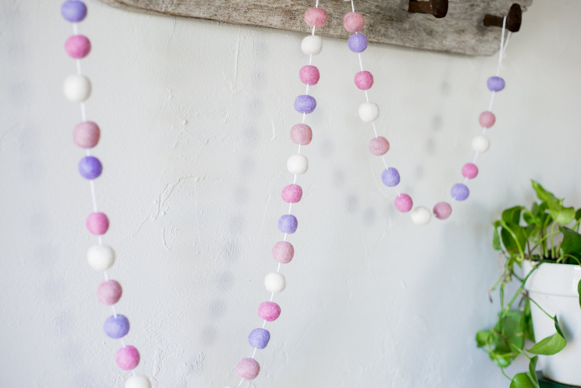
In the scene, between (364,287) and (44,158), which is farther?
(364,287)

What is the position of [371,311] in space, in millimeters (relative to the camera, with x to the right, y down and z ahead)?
(134, 193, 763)

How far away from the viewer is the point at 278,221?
0.65 meters

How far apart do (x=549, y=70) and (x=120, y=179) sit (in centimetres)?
87

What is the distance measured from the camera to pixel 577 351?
0.76m

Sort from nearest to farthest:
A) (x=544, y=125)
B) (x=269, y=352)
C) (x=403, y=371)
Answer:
(x=269, y=352)
(x=403, y=371)
(x=544, y=125)

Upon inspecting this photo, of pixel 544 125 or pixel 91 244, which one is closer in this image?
pixel 91 244

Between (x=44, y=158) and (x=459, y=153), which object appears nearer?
(x=44, y=158)

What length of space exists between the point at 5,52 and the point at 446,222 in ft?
2.34

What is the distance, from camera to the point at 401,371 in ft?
2.61

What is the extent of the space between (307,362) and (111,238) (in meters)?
0.35

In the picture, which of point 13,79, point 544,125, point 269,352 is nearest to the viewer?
point 13,79

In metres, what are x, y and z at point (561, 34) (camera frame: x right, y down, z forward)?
(0.56, -0.33, 0.97)

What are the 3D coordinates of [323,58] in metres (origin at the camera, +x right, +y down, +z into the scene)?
(0.05, -0.20, 0.69)

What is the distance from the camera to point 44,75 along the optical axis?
0.52 meters

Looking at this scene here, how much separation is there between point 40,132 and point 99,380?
0.31m

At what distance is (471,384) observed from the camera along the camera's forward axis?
882 millimetres

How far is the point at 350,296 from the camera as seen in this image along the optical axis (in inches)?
29.2

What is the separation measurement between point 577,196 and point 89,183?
985mm

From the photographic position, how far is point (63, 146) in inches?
21.0

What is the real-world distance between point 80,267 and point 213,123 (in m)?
0.24

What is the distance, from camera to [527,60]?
3.03 ft

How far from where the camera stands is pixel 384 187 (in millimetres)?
762
